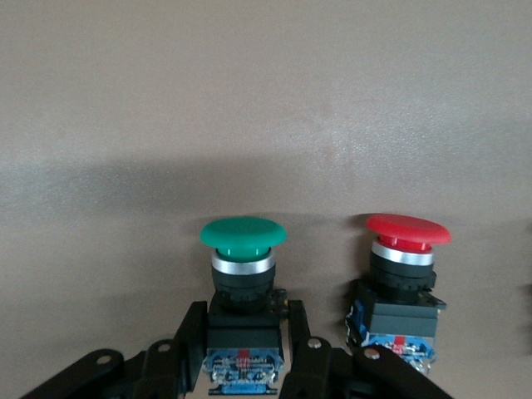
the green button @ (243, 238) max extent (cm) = 3.7
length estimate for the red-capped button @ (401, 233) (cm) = 3.6
